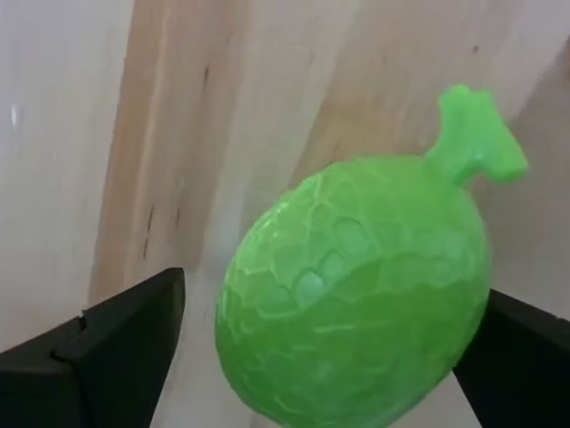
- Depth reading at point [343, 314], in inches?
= 2.7
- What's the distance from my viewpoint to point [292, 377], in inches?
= 2.9
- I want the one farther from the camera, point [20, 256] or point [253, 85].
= point [20, 256]
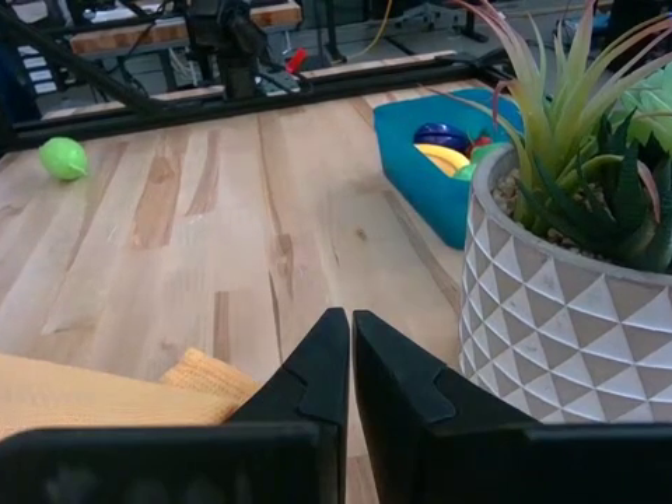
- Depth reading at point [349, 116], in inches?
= 25.9
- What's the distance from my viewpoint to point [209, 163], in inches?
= 22.2
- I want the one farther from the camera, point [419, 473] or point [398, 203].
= point [398, 203]
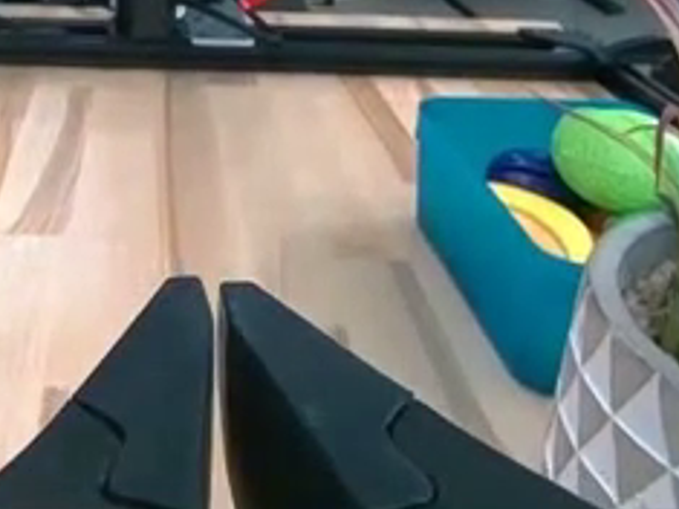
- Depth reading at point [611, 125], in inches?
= 21.0
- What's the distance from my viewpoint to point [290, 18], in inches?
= 35.7
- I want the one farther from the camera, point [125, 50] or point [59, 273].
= point [125, 50]
